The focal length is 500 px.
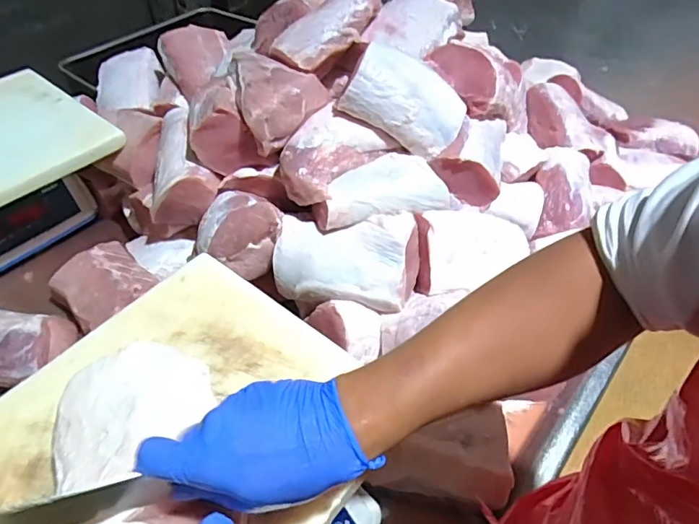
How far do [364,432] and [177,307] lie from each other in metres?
0.301

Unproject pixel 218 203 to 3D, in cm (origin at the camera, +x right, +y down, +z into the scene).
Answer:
(-17.9, -8.0, 68.4)

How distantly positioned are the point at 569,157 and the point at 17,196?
2.729ft

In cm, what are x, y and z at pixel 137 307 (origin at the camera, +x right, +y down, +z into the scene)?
(-22.9, 4.9, 54.0)

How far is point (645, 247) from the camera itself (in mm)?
298

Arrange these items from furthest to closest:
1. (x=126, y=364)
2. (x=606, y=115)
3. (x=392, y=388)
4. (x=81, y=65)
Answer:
(x=81, y=65) > (x=606, y=115) > (x=126, y=364) > (x=392, y=388)

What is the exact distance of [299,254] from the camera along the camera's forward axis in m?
0.644

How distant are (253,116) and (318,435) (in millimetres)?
459

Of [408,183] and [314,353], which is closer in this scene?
[314,353]

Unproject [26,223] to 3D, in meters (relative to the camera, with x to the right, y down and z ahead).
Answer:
(-0.526, -0.063, 0.814)

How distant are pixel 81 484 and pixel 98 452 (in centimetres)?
2.3

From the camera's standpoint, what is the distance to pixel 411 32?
74.5cm

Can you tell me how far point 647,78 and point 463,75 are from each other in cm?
91.3

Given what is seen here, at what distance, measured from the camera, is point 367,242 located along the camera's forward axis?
0.633 meters

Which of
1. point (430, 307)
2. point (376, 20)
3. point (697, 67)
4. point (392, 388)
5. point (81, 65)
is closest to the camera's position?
point (392, 388)

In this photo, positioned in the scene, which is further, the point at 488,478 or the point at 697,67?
the point at 697,67

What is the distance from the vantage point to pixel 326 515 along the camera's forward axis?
15.61 inches

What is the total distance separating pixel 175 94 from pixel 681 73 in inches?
51.69

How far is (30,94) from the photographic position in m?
0.861

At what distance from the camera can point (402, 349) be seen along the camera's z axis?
0.335 meters

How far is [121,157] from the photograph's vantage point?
0.783 m

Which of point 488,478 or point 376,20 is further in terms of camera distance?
point 376,20

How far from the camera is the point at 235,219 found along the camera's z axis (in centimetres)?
64.1
